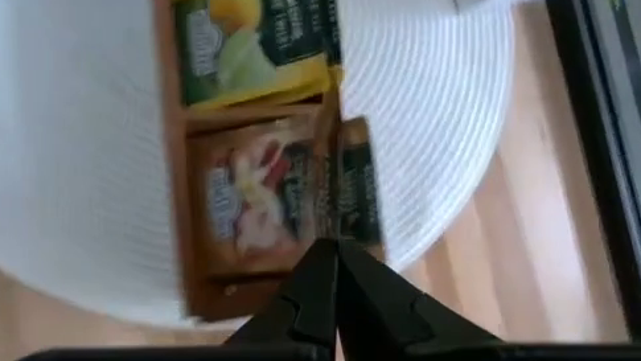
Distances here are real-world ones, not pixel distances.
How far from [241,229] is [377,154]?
0.106m

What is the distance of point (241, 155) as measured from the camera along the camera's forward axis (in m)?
0.185

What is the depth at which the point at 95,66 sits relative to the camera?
0.690 feet

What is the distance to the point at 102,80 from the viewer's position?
211 millimetres

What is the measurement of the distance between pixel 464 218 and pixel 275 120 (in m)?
0.148

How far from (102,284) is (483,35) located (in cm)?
27.3

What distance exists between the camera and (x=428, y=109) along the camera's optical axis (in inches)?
10.55

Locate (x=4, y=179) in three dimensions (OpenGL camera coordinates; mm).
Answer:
(-149, 1, -192)

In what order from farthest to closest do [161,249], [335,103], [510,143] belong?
1. [510,143]
2. [161,249]
3. [335,103]

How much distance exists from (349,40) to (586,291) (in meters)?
0.230

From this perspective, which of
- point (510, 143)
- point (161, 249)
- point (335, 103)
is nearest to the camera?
point (335, 103)

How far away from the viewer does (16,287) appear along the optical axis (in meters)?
0.190

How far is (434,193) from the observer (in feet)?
0.860

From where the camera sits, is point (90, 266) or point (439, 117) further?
point (439, 117)

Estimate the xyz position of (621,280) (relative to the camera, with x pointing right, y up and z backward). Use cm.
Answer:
(20.6, -6.9, -30.0)

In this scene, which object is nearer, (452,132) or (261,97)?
(261,97)

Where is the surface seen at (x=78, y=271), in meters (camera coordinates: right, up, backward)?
(-0.116, -0.044, -0.198)

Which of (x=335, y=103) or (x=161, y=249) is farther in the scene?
(x=161, y=249)

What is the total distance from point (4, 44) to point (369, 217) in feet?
0.633

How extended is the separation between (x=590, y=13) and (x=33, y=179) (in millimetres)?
357

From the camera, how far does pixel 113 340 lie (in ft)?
0.659

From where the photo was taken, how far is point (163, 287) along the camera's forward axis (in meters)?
0.209

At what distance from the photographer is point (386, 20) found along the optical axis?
0.267m
